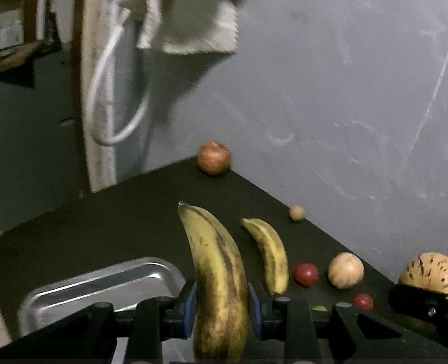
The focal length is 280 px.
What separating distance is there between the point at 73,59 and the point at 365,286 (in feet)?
2.736

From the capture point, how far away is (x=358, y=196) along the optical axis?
40.5 cm

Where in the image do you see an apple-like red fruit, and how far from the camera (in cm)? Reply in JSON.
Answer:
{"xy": [214, 158], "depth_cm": 51.4}

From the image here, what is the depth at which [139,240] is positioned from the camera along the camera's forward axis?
1.231ft

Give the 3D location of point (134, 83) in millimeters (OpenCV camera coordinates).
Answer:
(-229, -260, 666)

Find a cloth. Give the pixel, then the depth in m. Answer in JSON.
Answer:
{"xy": [194, 24], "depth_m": 0.448}

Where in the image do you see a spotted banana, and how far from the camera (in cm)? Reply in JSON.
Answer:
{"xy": [216, 271], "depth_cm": 14.1}

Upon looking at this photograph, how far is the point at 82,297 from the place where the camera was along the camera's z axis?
11.04 inches

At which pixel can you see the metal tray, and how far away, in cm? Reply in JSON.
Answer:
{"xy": [96, 290], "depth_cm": 29.2}

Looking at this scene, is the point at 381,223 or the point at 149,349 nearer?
the point at 149,349

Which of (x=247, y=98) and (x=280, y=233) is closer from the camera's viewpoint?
(x=280, y=233)

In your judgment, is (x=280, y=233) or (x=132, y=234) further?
(x=280, y=233)

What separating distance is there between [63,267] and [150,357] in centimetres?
32.0

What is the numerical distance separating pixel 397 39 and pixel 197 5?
333 mm

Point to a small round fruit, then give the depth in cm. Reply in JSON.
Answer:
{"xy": [296, 212], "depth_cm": 46.1}

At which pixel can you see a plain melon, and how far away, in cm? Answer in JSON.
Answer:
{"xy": [346, 271], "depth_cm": 34.4}

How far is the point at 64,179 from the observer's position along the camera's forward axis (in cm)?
106.5

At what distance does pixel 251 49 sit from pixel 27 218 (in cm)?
109.6

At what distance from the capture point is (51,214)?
1.243ft

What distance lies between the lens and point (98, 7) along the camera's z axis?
497 millimetres

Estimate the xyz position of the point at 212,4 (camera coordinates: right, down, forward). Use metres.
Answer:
(-0.021, -0.324, 0.428)

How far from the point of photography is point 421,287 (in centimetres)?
13.5

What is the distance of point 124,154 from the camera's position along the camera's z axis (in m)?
0.773
